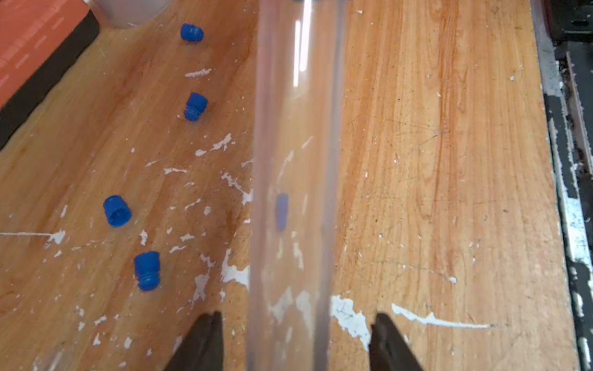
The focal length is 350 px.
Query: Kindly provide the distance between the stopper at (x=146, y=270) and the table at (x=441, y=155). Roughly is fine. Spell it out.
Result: Twenty-one centimetres
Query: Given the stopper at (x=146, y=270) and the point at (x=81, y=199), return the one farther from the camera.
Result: The point at (x=81, y=199)
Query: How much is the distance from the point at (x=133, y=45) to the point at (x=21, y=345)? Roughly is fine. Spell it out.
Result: Twenty-eight centimetres
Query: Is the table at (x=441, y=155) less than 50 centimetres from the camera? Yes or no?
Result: Yes
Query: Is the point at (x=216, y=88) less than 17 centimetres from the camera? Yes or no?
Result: No
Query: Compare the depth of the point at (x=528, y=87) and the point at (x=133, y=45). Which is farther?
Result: The point at (x=133, y=45)
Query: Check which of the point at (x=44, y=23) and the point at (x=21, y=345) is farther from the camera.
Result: The point at (x=44, y=23)
